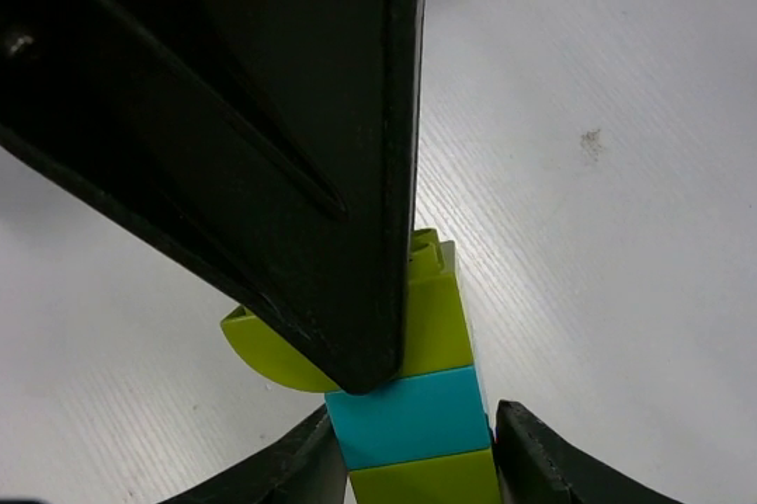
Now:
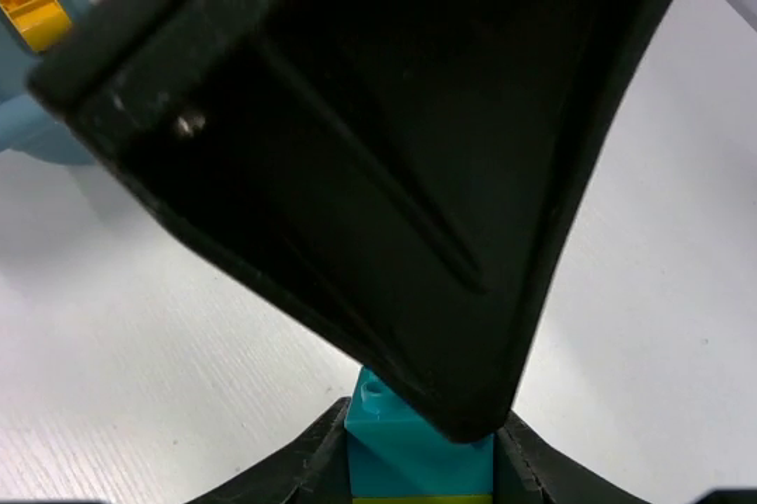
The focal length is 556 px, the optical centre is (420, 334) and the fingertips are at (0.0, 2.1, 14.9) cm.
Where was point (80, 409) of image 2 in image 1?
[95, 372]
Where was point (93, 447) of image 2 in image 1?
[110, 412]
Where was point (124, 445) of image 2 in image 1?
[141, 411]
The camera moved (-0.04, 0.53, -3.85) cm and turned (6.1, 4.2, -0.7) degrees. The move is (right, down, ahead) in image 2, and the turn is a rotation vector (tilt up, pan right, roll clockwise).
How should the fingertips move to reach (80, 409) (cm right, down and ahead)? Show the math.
In image 1: (95, 372)
Lens distortion: small
Corrected for the turn = (95, 372) rotated by (-6.1, -4.2, 0.7) degrees = (32, 431)
Shift in x = 32 - 80 = -48 px
Pixels from centre = 32 - 420 = -388 px
Depth = (focal length × move right - pixels from centre × move ahead) / shift = (556 × (-0.04) - (-388) × (-3.85)) / (-48) = (-22.24 - 1493.8) / (-48) = -1516.04 / (-48) = 31.6 cm
Right of the camera ≈ -19.6 cm
Down from the camera ≈ 4.3 cm
From the fingertips = (right, down, depth) - fingertips = (-19.6, 4.3, 31.6) - (0.0, 2.1, 14.9) = (-19.6, 2.2, 16.7) cm
Between the fingers? no
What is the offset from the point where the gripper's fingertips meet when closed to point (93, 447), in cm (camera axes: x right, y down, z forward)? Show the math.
In image 1: (110, 412)
Lens distortion: small
Corrected for the turn = (110, 412) rotated by (-6.1, -4.2, 0.7) degrees = (45, 474)
Shift in x = 45 - 93 = -48 px
Pixels from centre = 45 - 420 = -375 px
Depth = (focal length × move right - pixels from centre × move ahead) / shift = (556 × (-0.04) - (-375) × (-3.85)) / (-48) = (-22.24 - 1443.75) / (-48) = -1465.99 / (-48) = 30.5 cm
Right of the camera ≈ -18.3 cm
Down from the camera ≈ 6.2 cm
From the fingertips = (right, down, depth) - fingertips = (-18.3, 6.2, 30.5) - (0.0, 2.1, 14.9) = (-18.3, 4.1, 15.6) cm
Between the fingers? no
